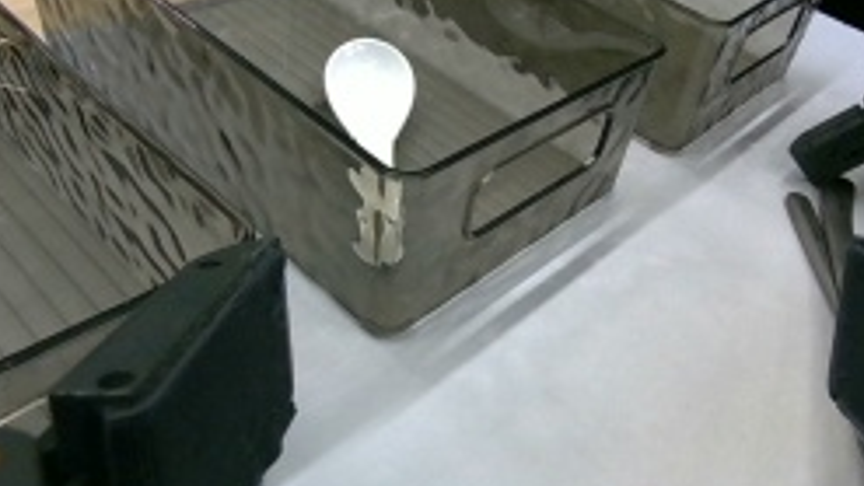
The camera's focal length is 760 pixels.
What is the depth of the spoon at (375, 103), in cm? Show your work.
Real span ≈ 3.7 cm
Opposite edges: (330, 103), (411, 103)
Span in the image = 411 - 330 = 81 px
Distance = focal length × real span / span in the image = 760 × 3.7 / 81 = 34.7 cm
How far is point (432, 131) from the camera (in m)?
0.369
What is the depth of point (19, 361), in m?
0.154
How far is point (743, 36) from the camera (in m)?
0.369
